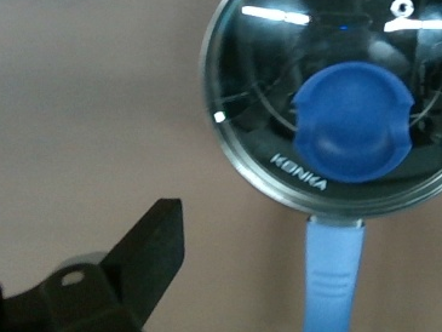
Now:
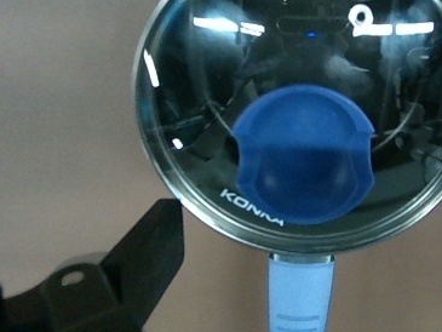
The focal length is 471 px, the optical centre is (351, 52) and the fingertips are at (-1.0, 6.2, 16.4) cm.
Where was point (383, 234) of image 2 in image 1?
[410, 202]
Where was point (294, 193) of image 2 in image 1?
[342, 154]
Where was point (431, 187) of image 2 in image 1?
out of view
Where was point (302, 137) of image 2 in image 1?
[351, 106]
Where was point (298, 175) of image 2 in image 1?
[347, 138]
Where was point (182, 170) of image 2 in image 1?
[237, 138]
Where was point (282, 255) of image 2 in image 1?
[320, 217]
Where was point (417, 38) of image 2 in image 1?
out of view
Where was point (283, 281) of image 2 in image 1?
[319, 242]
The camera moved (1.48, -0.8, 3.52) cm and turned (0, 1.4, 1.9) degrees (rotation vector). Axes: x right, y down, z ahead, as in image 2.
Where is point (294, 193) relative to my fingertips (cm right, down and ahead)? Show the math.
Match in image 1: (342, 154)
Lens distortion: small
With the camera's turn undone = (342, 154) rotated by (0, -1.4, -1.9) degrees = (334, 155)
Shift in x = 334 - 294 = 40 px
Pixels from centre = 334 - 351 = -17 px
Depth = (focal length * move right - pixels from centre * move ahead) / shift = (471 * 1.48 - (-17) * 3.52) / 40 = (697.08 - (-59.84)) / 40 = 756.92 / 40 = 18.9 cm
Right of the camera = (x - centre x) * depth / focal length = (294 - 351) * 18.9 / 471 = -2.3 cm
Down from the camera = (y - centre y) * depth / focal length = (193 - 52) * 18.9 / 471 = 5.7 cm
Offset = (right, down, depth) - fingertips = (-2.3, 5.7, 18.9) - (-1.0, 6.2, 16.4) = (-1.3, -0.5, 2.5) cm
If I closed now, would that point be between the fingertips? no
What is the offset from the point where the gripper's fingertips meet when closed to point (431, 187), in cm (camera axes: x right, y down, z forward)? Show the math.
Match in image 1: out of view, so can't triangulate
Depth by eye: about 25.0 cm
Right of the camera = (x - centre x) * depth / focal length = (431 - 351) * 25.0 / 471 = 4.2 cm
Down from the camera = (y - centre y) * depth / focal length = (187 - 52) * 25.0 / 471 = 7.2 cm
Offset = (right, down, depth) - fingertips = (4.2, 7.2, 25.0) - (-1.0, 6.2, 16.4) = (5.2, 1.0, 8.6) cm
If I closed now, would that point be between the fingertips? no
